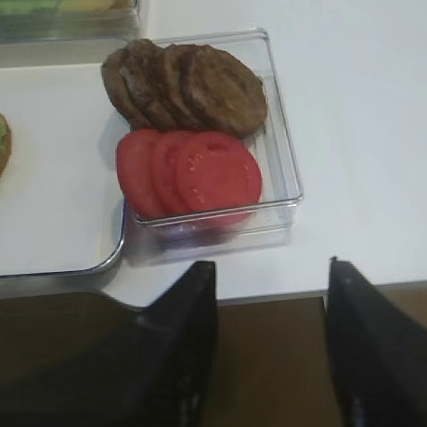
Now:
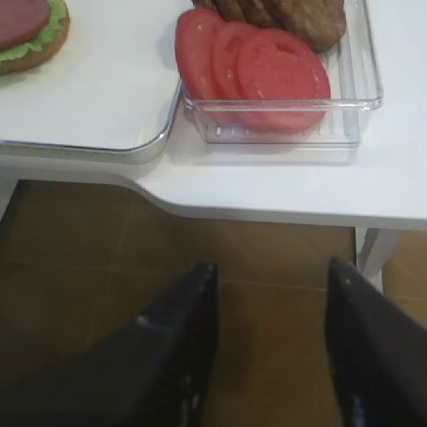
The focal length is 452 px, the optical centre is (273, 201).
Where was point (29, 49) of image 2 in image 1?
out of view
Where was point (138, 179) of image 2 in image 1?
[102, 288]
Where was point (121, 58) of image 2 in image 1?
[66, 165]
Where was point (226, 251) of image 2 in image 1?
hidden
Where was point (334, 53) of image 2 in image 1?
[260, 134]
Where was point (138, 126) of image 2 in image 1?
[94, 234]
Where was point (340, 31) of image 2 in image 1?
[262, 117]
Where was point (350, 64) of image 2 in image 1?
[276, 142]
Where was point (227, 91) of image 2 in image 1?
[171, 203]
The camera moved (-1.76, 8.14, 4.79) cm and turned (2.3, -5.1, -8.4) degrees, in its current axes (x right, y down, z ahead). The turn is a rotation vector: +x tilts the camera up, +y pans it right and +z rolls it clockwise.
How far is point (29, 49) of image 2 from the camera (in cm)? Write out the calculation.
In image 1: out of view, so can't triangulate
Depth ≈ 36.1 cm
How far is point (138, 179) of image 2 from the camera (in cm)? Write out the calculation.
In image 1: (102, 288)
Lens distortion: small
Without the rotation = (102, 288) rotated by (-2.3, 5.1, 8.4) degrees = (134, 281)
Shift in y = 281 − 179 = 102 px
Pixels from centre = 281 − 201 = 80 px
Depth = (focal length × move down − pixels from centre × move ahead) ÷ shift = (452 × 8.14 − 80 × 4.79) ÷ 102 = (3679.28 − 383.2) ÷ 102 = 3296.08 ÷ 102 = 32.3 cm
